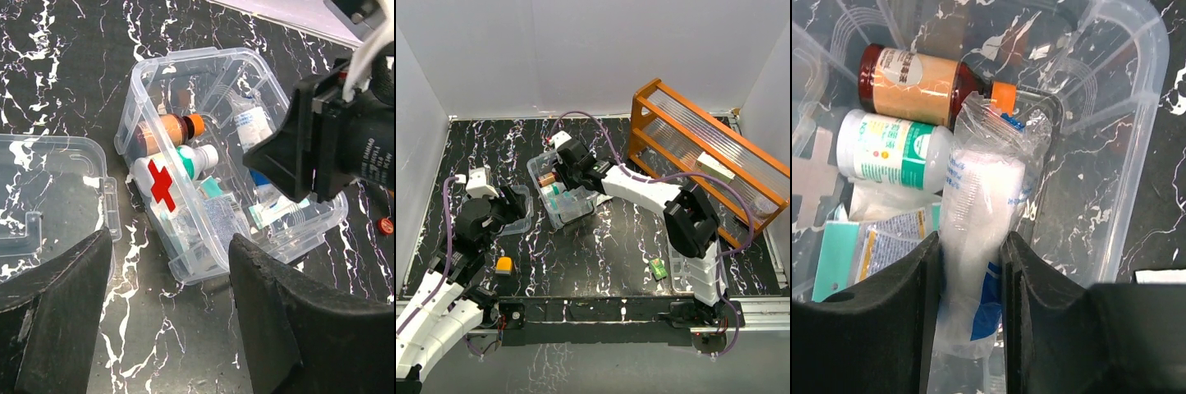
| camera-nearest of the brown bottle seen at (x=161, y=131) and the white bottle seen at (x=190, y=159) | the brown bottle |
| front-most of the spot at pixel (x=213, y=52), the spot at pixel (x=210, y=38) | the spot at pixel (x=213, y=52) |
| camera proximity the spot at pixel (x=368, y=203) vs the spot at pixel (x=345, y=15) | the spot at pixel (x=345, y=15) |
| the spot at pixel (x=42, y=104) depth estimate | 14.6 in |
